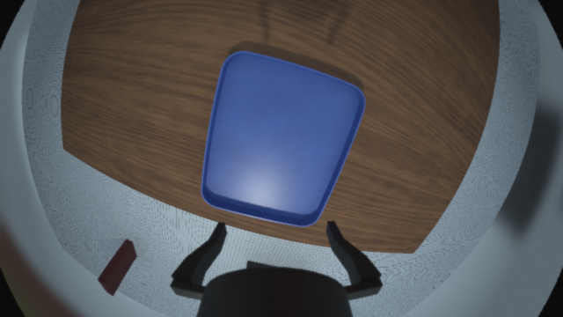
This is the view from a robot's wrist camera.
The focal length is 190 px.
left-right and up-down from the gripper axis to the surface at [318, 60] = 71 mm to the right, 167 mm up
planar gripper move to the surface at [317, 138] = 72 mm to the right, 27 mm up
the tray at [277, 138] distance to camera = 333 mm
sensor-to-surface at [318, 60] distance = 286 mm
